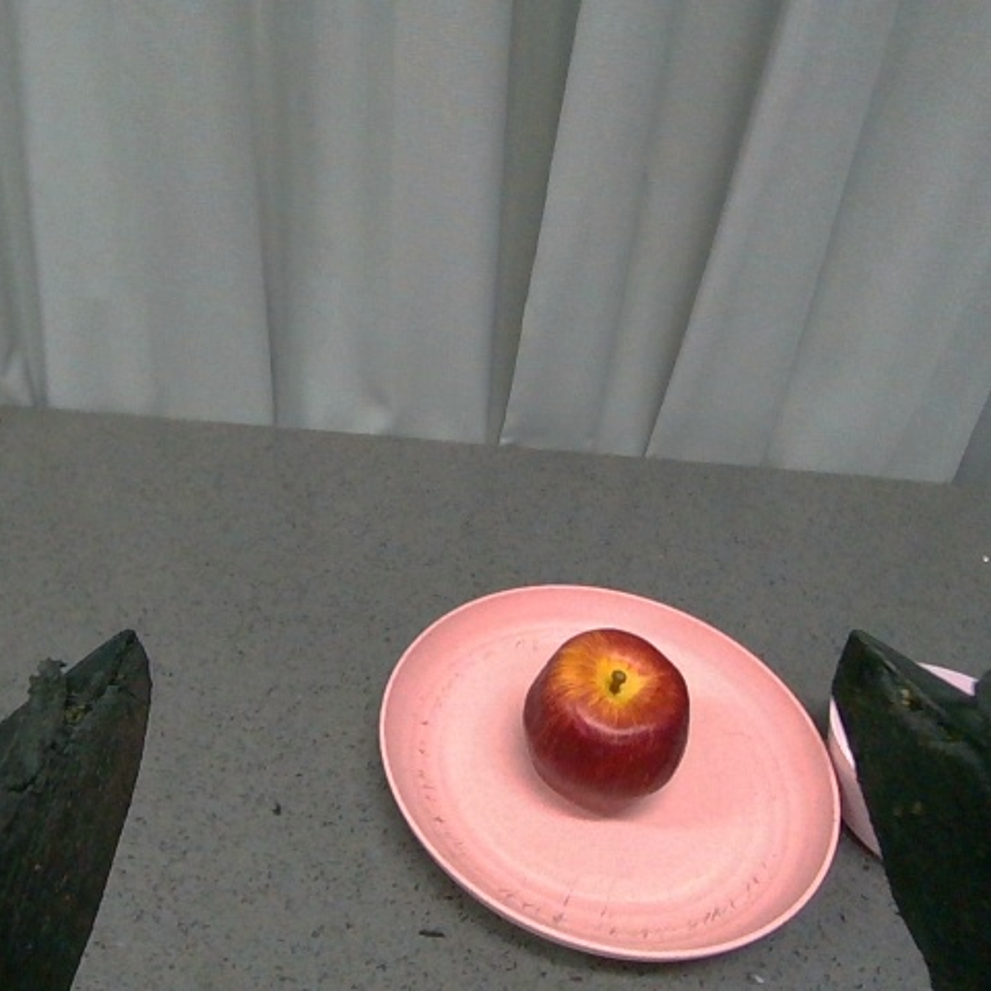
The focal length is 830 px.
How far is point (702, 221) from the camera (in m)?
0.611
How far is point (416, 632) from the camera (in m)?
0.520
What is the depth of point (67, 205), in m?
0.650
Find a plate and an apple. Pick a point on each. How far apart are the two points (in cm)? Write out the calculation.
Plate: pixel (709, 866), depth ~ 38.8 cm
Apple: pixel (608, 700), depth ~ 37.9 cm
Difference in the image plane ~ 9.5 cm
Depth difference = 38.8 - 37.9 = 0.9 cm
Straight-line distance = sqrt(difference in the image plane**2 + depth difference**2) = sqrt(9.5**2 + 0.9**2) = 9.5 cm
